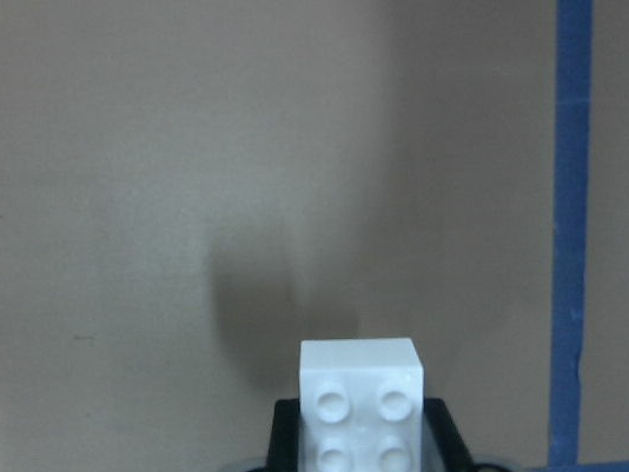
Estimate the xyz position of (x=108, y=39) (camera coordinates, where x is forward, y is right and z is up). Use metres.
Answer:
(0.154, -0.058, 0.055)

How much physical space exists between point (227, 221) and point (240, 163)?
0.018m

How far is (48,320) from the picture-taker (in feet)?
0.562

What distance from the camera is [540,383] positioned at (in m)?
0.176

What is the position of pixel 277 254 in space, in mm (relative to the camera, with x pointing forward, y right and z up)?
(167, -11, -6)

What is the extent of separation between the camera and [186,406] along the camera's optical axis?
177 millimetres

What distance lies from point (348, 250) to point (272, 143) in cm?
3.9

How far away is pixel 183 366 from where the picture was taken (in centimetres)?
17.5

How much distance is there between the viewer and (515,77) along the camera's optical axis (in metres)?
0.156

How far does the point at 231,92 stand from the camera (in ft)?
0.515

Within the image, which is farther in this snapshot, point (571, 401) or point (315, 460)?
point (571, 401)

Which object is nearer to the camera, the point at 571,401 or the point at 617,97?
the point at 617,97

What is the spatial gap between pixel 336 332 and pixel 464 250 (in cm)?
4.7

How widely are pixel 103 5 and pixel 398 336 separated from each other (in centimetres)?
13.0

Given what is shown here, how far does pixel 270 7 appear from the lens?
0.499 feet

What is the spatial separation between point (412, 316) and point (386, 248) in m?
0.023

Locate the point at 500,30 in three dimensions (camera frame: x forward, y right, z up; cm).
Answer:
(15.4, 5.2, 5.8)

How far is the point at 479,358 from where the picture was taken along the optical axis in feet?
0.572

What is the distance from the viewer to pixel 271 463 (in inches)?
4.78

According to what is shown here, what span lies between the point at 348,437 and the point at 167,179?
89mm

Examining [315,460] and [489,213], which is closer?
[315,460]
